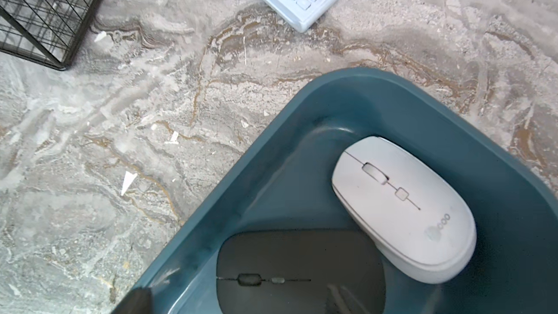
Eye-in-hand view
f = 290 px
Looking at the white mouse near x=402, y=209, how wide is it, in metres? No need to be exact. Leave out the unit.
0.06

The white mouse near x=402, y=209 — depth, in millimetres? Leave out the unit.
187

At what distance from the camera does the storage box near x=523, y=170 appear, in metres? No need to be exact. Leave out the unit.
0.15

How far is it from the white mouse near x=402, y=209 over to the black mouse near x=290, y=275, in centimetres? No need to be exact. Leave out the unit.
8

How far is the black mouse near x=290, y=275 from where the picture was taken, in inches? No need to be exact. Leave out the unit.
7

